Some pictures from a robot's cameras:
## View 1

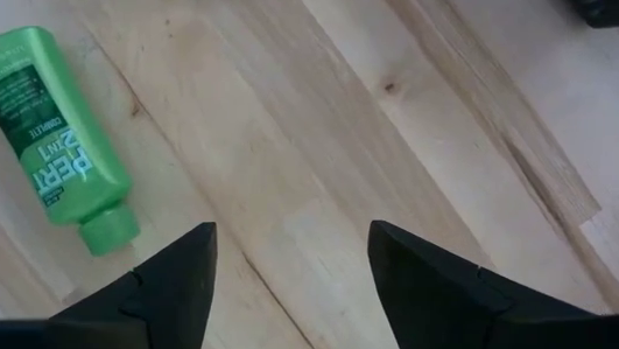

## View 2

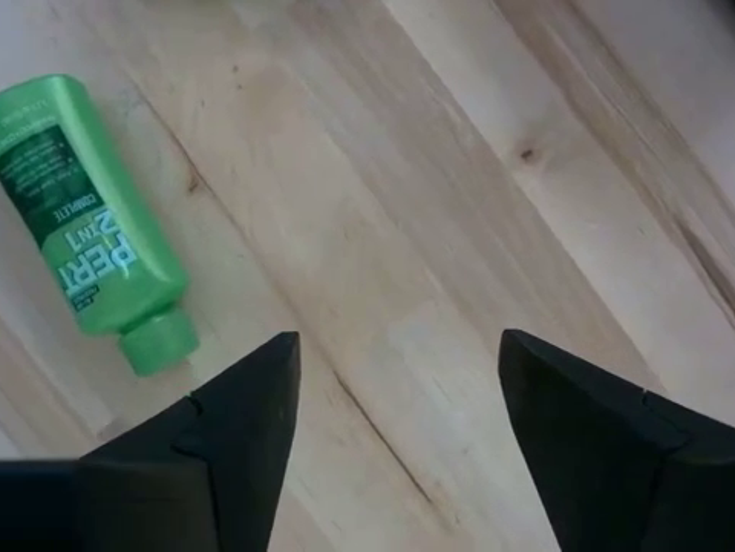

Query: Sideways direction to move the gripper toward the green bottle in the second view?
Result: left
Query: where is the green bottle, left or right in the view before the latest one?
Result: left
